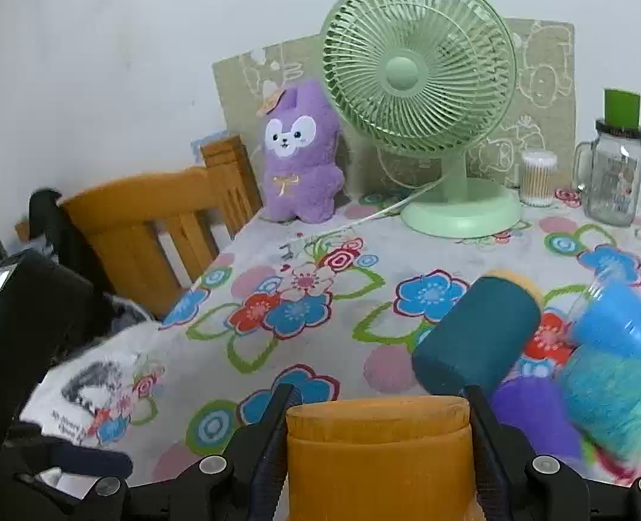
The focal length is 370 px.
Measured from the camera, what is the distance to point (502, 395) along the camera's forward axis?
0.184 m

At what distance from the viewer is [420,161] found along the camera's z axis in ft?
1.910

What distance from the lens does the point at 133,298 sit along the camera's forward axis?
94.9cm

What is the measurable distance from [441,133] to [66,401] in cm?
63.5

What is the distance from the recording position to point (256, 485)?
6.9cm

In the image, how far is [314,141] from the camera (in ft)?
1.746

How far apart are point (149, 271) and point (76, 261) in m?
0.212

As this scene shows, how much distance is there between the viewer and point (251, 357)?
1.142ft

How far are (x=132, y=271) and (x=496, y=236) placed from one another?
85.7 centimetres

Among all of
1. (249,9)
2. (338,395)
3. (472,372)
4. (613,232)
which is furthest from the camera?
(249,9)

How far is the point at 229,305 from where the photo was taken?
1.428 ft

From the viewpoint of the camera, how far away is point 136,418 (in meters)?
0.309

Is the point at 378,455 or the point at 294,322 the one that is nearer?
the point at 378,455

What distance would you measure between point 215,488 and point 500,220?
462mm

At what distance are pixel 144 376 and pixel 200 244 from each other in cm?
44.4

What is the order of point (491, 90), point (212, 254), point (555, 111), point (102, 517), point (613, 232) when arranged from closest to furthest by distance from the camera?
point (102, 517) → point (491, 90) → point (613, 232) → point (555, 111) → point (212, 254)

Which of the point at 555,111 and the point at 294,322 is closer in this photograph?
the point at 294,322

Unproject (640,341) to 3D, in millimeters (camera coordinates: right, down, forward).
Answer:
(221, 51, 182)

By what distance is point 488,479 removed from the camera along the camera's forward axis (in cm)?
6.9

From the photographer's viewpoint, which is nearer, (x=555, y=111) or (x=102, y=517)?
(x=102, y=517)

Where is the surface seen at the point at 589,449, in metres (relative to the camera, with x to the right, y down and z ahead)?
(0.177, 0.125, 0.174)

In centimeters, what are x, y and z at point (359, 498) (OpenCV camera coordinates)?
(0.7, 5.3, 7.0)

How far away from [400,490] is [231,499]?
0.124 ft
